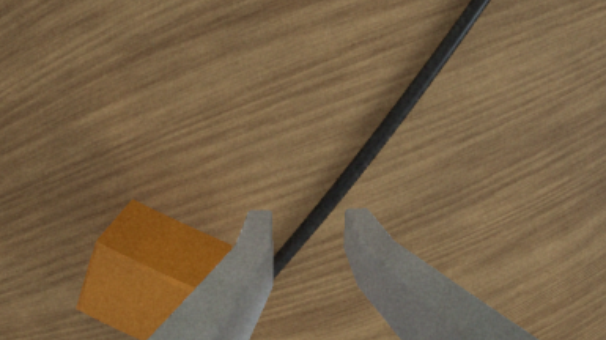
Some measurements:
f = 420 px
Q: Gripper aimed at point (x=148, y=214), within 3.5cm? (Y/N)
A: N.
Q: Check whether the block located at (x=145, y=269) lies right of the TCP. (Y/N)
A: N.
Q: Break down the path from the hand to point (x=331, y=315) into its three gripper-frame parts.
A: 1.4cm to the right; 5.5cm down; 3.3cm forward.
